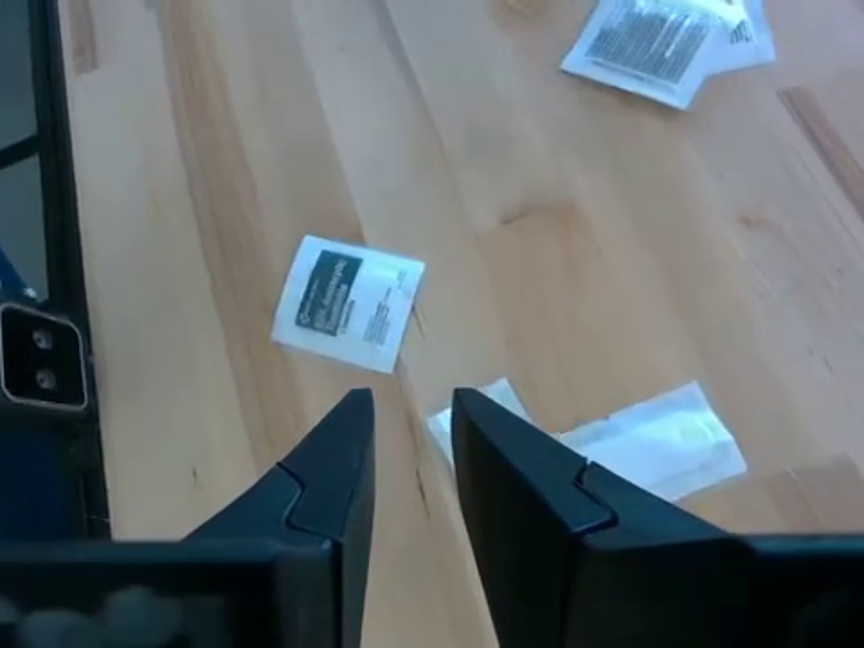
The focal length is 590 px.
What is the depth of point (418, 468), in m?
0.23
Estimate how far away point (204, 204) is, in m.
0.29
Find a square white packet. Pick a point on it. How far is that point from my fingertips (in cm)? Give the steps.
Where the fingertips would meet: pixel (427, 420), depth: about 10.9 cm
Square white packet: pixel (350, 285), depth: about 25.3 cm
Forward = object depth - fingertip depth = 25.3 - 10.9 = 14.4 cm
Right of the fingertips: about -1.9 cm
Down from the fingertips: about -3.4 cm
Straight-line distance = sqrt(forward^2 + right^2 + down^2) = sqrt(14.4^2 + (-1.9)^2 + (-3.4)^2) = 14.9 cm
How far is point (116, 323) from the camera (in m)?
0.28
